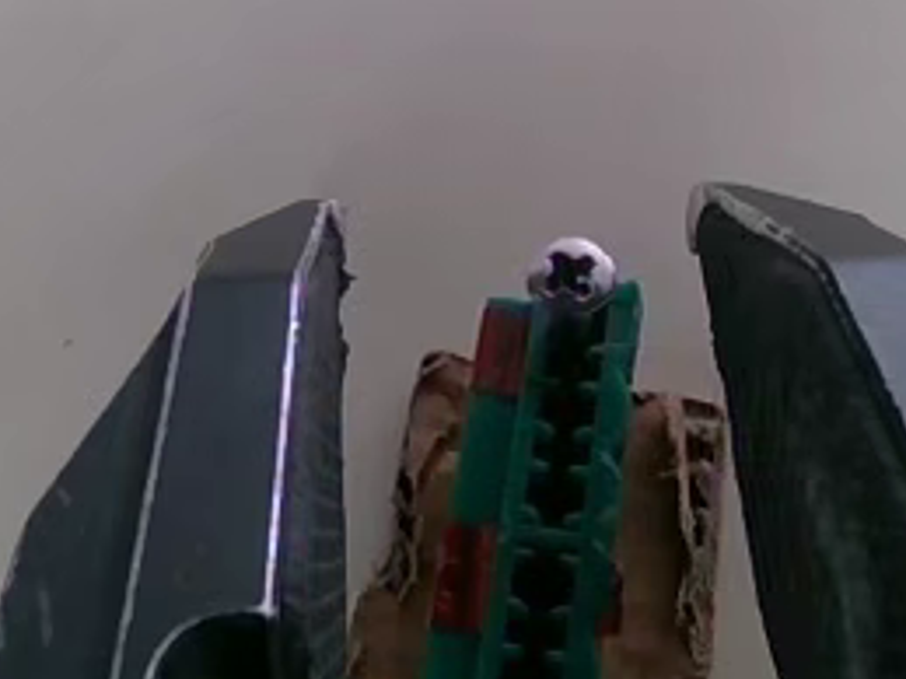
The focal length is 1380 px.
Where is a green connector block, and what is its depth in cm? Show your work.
Position in the image: (522, 582)
Endpoints: (435, 605), (605, 627)
Apparent size = √((605 - 435)² + (627 - 605)²) = 171 px
Physical size ≈ 1.2 cm
Depth = focal length · physical size / apparent size = 1380 · 1.2 / 171 = 9.7 cm
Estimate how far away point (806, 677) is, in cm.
8.0
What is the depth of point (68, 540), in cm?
6.6
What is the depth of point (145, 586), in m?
0.062
